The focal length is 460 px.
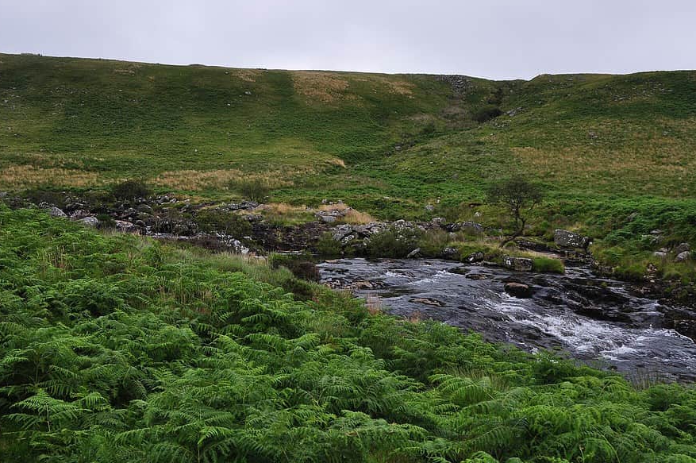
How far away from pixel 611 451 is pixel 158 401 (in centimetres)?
498

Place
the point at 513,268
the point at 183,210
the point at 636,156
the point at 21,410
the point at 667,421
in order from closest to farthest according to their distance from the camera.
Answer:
the point at 21,410 → the point at 667,421 → the point at 513,268 → the point at 183,210 → the point at 636,156

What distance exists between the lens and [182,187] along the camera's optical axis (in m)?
42.7

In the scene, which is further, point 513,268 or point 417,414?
point 513,268

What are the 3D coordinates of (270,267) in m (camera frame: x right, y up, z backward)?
(-2.87, -1.32, -17.23)

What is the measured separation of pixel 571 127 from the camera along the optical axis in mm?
58765

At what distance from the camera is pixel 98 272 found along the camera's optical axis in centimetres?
1122

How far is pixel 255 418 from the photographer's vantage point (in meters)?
4.63

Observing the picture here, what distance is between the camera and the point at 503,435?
529cm

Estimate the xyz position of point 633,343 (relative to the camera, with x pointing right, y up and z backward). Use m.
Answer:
(8.51, -3.33, -13.30)

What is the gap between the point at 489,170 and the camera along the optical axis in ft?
157

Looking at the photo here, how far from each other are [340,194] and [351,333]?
101 feet

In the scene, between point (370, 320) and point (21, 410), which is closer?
point (21, 410)

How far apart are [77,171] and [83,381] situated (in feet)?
155

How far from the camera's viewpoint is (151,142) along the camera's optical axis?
60.1 m

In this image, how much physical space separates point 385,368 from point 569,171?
4194 centimetres

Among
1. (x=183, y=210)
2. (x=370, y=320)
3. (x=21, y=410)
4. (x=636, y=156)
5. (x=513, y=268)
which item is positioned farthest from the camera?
(x=636, y=156)

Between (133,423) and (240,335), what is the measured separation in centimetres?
368

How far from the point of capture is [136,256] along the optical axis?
539 inches

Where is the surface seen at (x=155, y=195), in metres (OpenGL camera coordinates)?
(-15.76, 2.95, -38.52)

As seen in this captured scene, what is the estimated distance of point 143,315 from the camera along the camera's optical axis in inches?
340

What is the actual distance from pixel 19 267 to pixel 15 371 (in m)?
5.14

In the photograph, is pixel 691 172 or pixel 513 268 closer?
pixel 513 268
